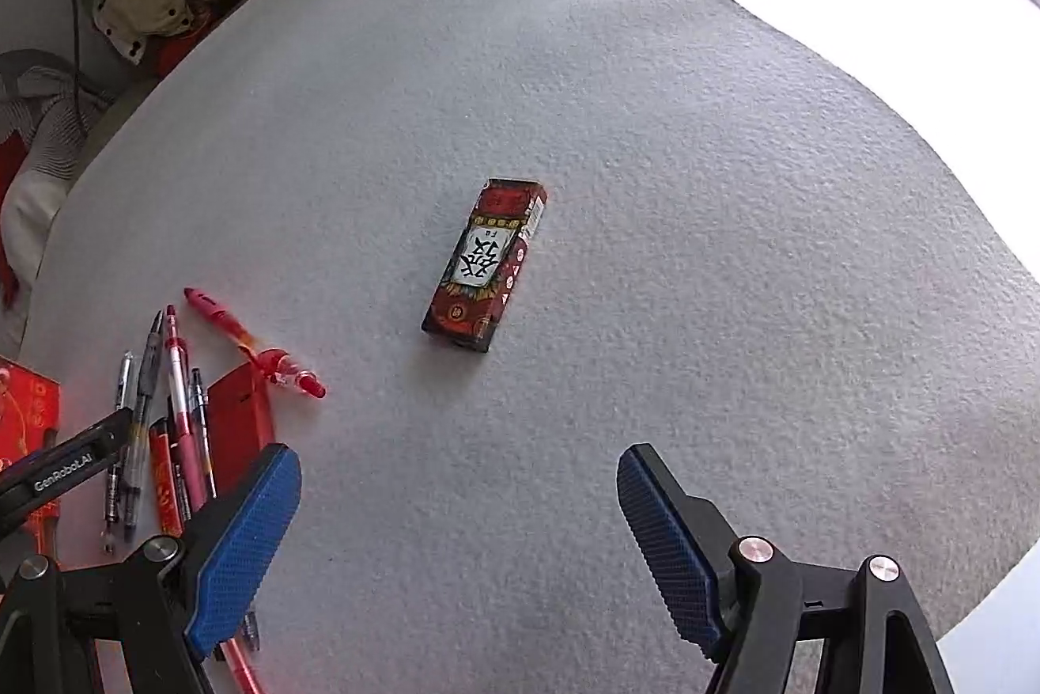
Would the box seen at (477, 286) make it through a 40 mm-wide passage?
yes
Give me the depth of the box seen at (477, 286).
162 mm
